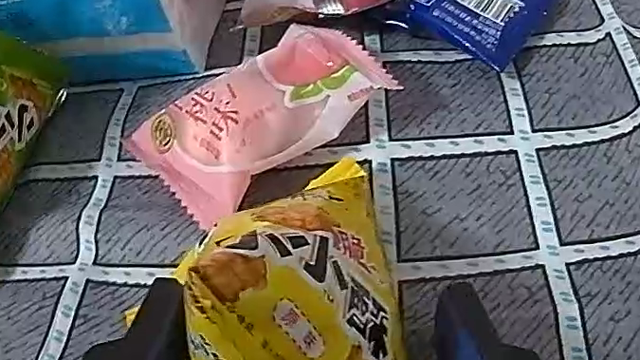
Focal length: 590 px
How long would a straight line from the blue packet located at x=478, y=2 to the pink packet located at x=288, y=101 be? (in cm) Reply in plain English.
The real-world distance between the blue packet located at x=478, y=2 and the pink packet located at x=288, y=101 is approximately 7.6 cm.
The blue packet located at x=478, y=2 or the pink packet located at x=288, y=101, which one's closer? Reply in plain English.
Looking at the pink packet located at x=288, y=101 and the blue packet located at x=478, y=2, what sits nearer the lens is the pink packet.
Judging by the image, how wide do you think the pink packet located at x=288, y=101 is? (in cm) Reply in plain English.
The pink packet located at x=288, y=101 is roughly 2.9 cm across.
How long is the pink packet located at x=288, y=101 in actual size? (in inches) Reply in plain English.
In real life, the pink packet located at x=288, y=101 is about 2.6 in long.
